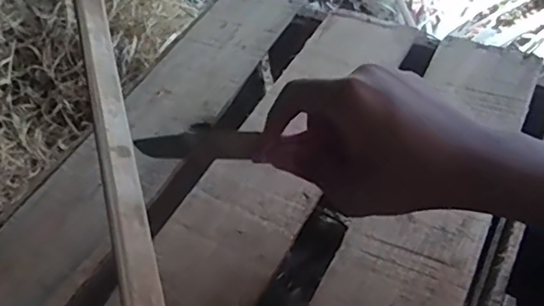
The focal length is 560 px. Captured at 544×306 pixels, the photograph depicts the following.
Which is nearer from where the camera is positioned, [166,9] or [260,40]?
[260,40]

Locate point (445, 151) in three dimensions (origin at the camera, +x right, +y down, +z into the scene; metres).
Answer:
(0.098, -0.001, 0.319)

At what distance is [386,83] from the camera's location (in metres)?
0.33

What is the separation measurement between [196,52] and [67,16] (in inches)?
21.61

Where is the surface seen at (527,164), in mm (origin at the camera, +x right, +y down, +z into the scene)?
(143, 7, 317)

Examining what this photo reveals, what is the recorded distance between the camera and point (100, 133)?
312mm

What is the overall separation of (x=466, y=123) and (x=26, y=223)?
0.33 meters

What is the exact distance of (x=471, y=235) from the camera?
40.6 centimetres

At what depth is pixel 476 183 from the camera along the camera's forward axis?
320 millimetres

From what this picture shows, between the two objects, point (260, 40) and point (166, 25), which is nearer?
point (260, 40)

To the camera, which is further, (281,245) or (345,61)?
(345,61)

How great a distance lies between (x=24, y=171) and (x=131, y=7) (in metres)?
0.36

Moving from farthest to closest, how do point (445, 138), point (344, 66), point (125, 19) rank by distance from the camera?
1. point (125, 19)
2. point (344, 66)
3. point (445, 138)

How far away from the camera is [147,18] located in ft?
3.27

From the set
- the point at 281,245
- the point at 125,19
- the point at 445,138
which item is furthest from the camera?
the point at 125,19

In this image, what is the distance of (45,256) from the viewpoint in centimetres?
41.1

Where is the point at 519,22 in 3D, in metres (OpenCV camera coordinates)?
(0.564, -0.296, 1.296)

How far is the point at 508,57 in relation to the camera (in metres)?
0.53

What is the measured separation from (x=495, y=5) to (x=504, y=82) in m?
0.92

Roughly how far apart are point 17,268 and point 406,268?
28.0 centimetres

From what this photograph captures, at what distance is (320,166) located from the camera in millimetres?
351

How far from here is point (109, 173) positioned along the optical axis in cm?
29.6

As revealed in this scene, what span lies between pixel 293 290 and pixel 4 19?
2.301 feet
